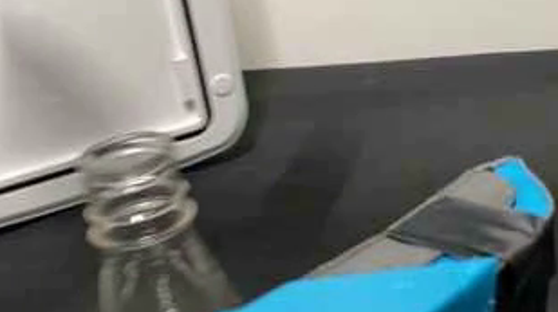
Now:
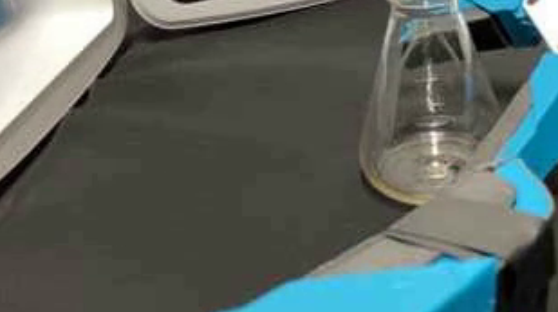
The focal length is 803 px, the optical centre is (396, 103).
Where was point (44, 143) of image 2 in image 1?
out of view
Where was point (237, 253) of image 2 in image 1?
out of view
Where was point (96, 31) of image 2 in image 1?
out of view
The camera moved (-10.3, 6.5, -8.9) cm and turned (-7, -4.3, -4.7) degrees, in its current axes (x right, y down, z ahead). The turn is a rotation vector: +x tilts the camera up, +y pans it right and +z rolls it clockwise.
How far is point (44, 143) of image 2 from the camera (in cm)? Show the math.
Same point in image 1: out of view, so can't triangulate
Depth ≈ 50.1 cm
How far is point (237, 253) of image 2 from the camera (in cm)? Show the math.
Same point in image 1: out of view, so can't triangulate
Depth ≈ 38.7 cm
